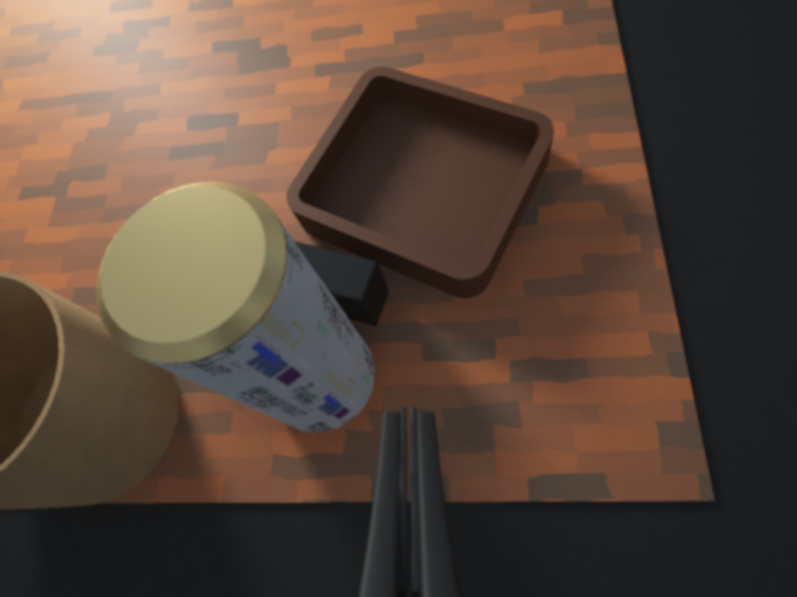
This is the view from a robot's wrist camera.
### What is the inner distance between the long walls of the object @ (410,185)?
0.088 m

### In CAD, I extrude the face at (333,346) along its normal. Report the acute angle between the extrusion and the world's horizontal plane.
0°

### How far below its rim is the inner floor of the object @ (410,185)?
0.018 m

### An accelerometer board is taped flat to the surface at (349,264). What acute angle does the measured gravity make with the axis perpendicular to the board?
0°

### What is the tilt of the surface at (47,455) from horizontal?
90°

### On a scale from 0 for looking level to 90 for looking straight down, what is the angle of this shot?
67°

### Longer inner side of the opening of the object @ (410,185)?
0.099 m

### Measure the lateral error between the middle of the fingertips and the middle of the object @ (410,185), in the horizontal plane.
0.149 m

